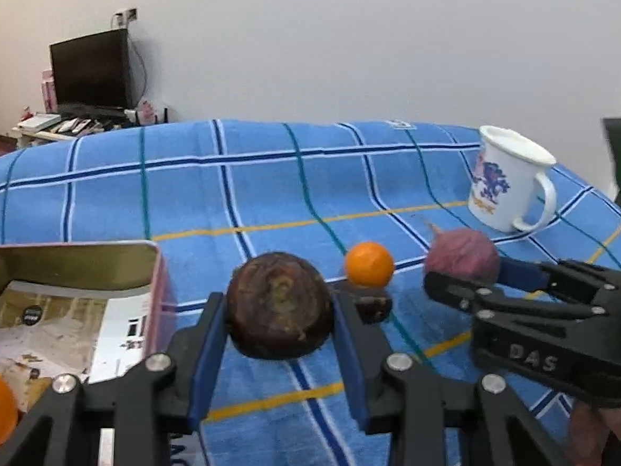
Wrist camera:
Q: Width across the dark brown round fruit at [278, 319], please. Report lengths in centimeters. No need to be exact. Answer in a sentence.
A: The dark brown round fruit at [278, 319] measures 4 cm across.
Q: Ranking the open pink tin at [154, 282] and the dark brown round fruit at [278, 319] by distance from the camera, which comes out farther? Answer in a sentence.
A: Between the dark brown round fruit at [278, 319] and the open pink tin at [154, 282], the one that lies farther from the camera is the open pink tin.
